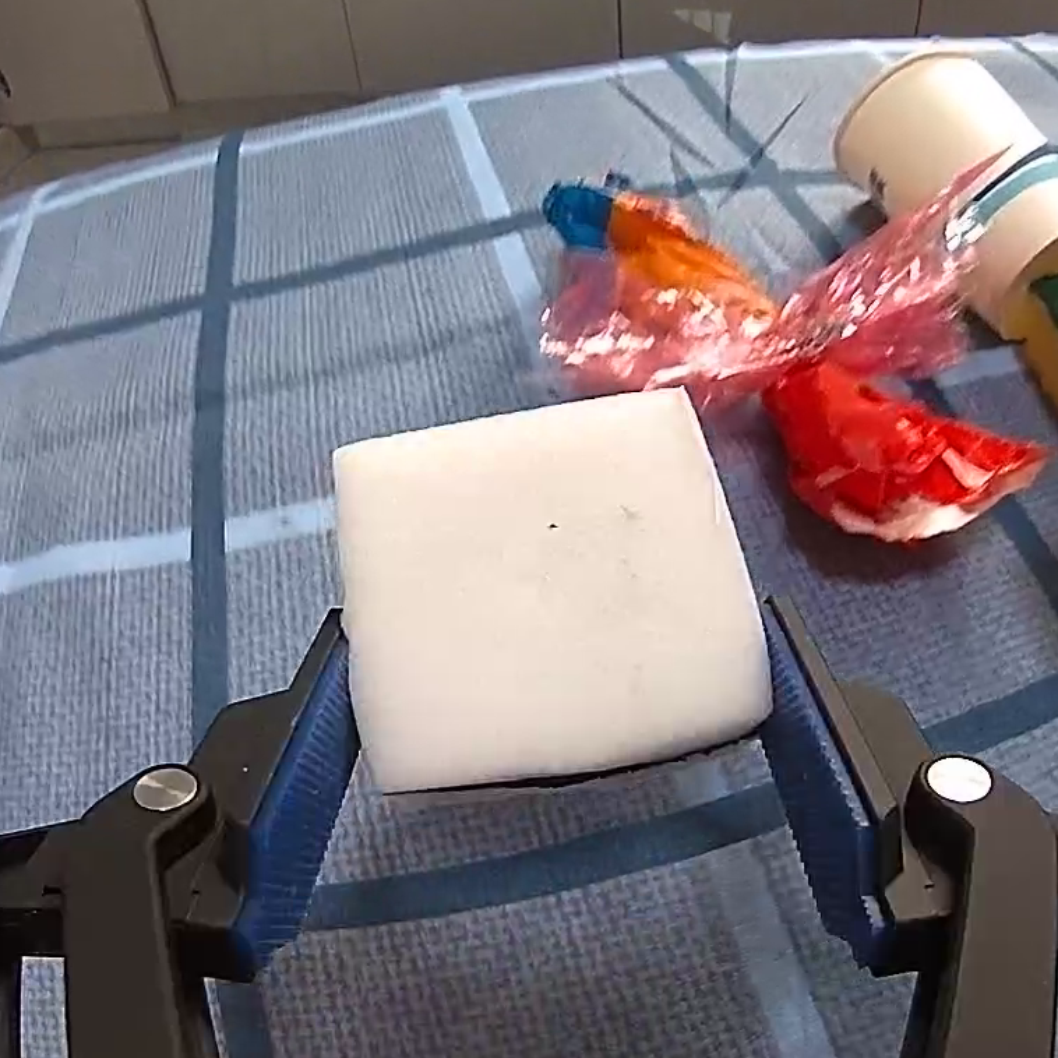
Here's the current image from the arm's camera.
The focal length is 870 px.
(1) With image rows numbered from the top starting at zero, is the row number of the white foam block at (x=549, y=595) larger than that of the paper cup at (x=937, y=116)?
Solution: yes
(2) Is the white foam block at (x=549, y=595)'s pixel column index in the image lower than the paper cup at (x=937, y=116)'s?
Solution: yes
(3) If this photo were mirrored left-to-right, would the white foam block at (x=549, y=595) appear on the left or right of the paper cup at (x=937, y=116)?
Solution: right
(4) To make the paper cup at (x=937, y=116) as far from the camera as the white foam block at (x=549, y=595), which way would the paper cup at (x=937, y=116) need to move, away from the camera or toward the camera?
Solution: toward the camera
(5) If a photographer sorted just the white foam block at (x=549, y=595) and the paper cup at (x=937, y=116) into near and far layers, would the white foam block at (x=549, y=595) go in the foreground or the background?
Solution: the foreground
